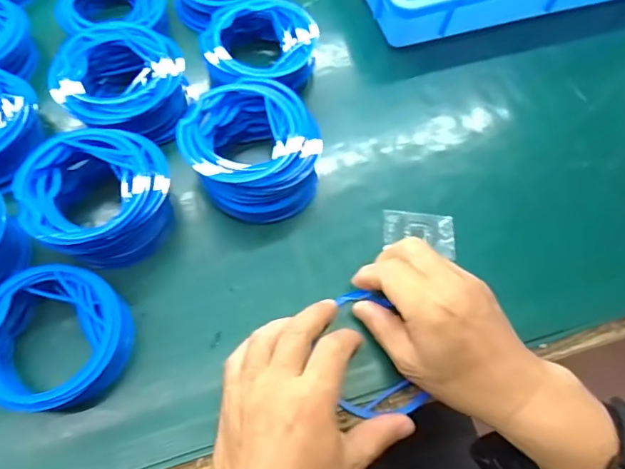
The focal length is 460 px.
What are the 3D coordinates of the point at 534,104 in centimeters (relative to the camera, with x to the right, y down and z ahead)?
(21.5, -12.7, 46.9)

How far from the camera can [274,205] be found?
384mm

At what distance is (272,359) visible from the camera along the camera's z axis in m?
0.310

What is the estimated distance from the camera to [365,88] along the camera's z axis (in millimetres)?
487

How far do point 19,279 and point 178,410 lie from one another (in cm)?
15.0

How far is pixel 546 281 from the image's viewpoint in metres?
0.401

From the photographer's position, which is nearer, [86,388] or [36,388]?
[86,388]

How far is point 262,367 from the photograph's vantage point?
0.311 metres

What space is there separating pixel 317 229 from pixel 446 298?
12.8 cm

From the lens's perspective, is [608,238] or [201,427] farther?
[608,238]

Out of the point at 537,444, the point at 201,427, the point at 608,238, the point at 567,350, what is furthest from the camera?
the point at 608,238

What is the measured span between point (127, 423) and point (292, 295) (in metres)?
0.150

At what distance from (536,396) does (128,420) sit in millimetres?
267

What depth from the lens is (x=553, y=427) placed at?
0.291m

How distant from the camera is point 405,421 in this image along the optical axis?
329 millimetres

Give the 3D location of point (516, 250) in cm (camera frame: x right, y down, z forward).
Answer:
(17.3, 1.3, 41.1)

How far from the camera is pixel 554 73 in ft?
1.602

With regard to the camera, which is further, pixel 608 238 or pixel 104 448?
pixel 608 238

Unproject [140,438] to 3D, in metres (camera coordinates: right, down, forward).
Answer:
(-0.120, 0.141, 0.316)

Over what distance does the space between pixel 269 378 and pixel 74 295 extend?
15.3 centimetres

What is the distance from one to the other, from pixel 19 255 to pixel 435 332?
1.036 ft

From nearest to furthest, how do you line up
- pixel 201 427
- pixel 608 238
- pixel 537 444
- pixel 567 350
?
pixel 537 444 < pixel 201 427 < pixel 567 350 < pixel 608 238

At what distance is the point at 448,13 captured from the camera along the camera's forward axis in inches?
17.90
